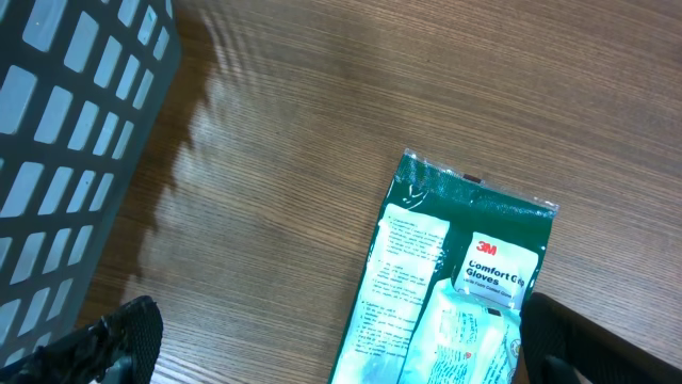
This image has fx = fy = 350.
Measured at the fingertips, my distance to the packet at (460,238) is 19.9 centimetres.
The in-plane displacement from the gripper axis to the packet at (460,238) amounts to 9.3 centimetres to the right and 7.9 centimetres down.
